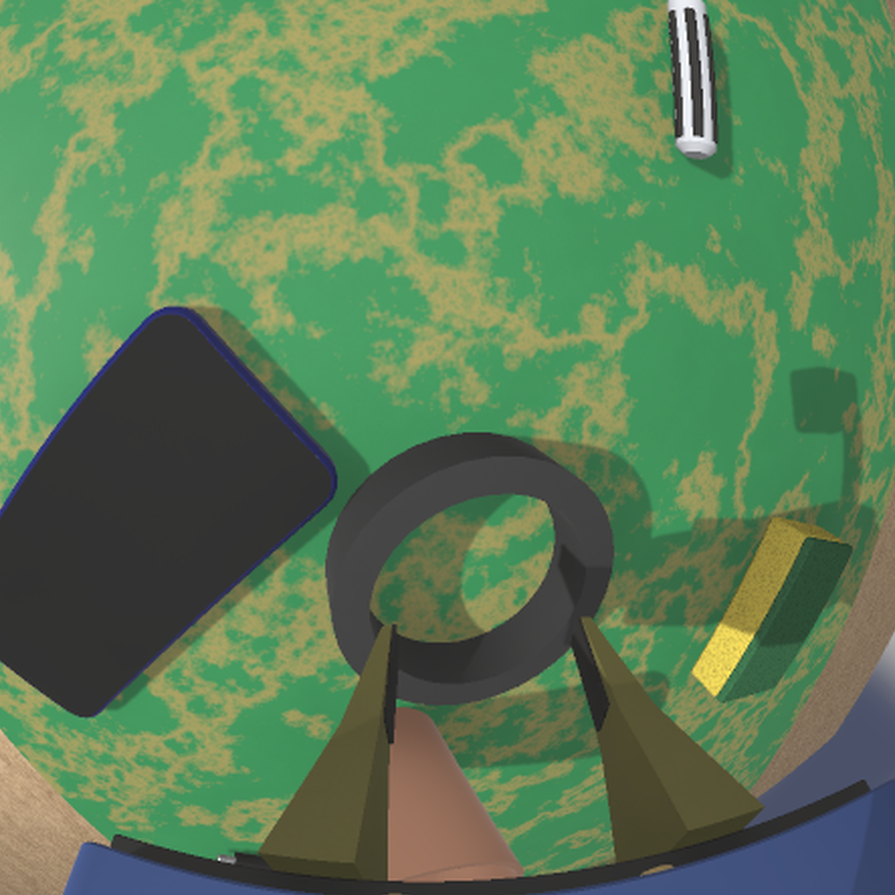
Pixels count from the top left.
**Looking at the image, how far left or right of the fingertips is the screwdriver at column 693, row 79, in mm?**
right by 79

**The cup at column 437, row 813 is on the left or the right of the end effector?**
left

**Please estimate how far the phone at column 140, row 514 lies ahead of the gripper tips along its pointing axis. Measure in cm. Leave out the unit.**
2.5

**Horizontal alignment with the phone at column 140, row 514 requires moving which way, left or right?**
left

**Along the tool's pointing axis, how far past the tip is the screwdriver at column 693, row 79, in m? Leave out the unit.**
0.078

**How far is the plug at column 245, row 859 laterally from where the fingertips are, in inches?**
left by 5.0

